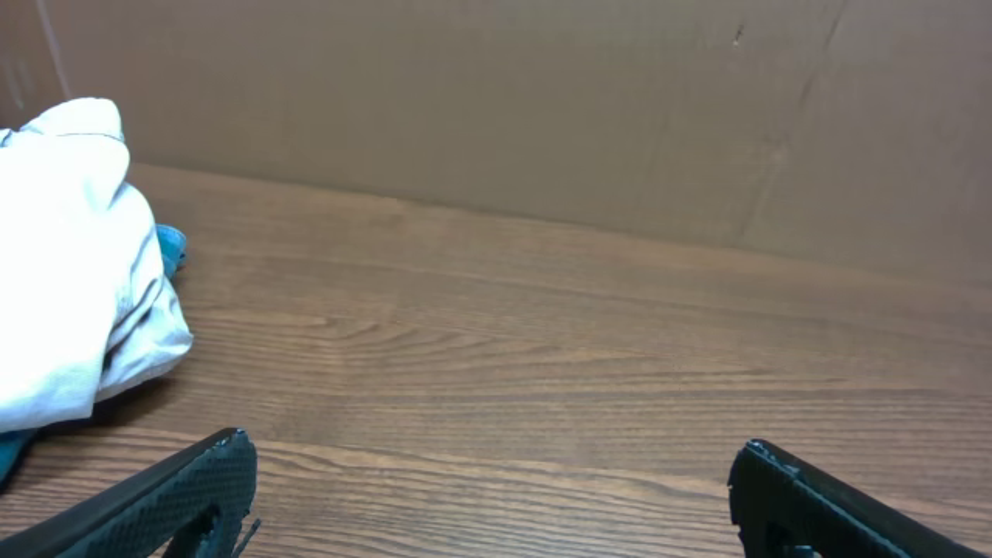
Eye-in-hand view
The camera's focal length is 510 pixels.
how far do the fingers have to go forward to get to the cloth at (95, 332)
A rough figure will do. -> Approx. 134 mm
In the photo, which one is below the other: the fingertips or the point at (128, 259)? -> The fingertips
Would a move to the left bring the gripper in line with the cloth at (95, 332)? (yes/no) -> Yes
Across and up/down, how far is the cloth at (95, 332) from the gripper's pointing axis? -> Left by 194 mm; down by 56 mm
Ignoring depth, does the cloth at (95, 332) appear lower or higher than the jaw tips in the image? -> Higher
